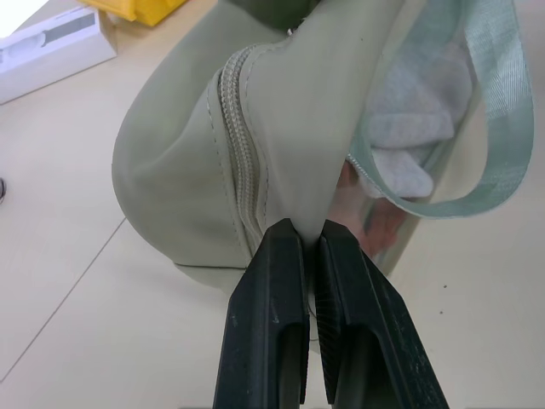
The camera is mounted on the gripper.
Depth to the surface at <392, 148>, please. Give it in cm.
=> The depth is 20.1 cm.
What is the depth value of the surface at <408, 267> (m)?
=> It's about 0.205 m away.
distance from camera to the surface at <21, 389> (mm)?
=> Maybe 229 mm.
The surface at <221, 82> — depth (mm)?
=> 96 mm, roughly.
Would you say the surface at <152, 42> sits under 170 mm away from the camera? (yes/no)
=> no
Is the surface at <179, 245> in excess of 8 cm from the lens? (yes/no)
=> yes
